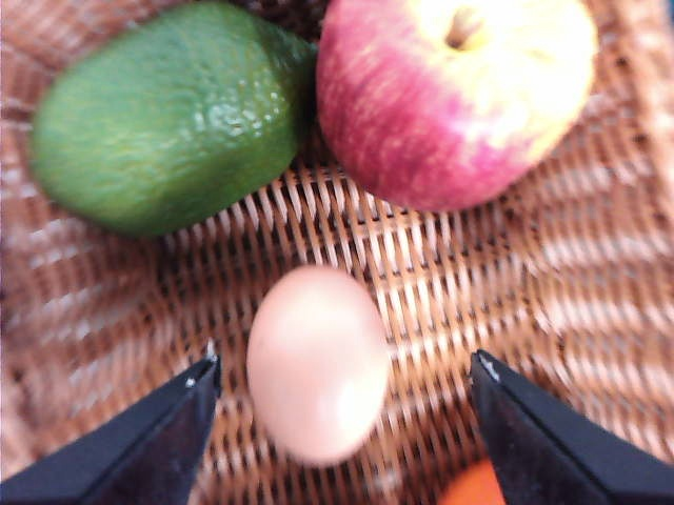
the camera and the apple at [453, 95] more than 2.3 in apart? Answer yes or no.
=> Yes
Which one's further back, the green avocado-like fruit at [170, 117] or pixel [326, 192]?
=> Pixel [326, 192], I'd say.
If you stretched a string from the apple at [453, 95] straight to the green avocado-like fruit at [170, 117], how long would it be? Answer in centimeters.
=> Somewhere around 7 cm.
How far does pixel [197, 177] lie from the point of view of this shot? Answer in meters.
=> It's roughly 0.13 m from the lens.
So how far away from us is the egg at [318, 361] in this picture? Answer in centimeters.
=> Approximately 14 cm.
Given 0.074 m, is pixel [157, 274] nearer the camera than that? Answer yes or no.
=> No
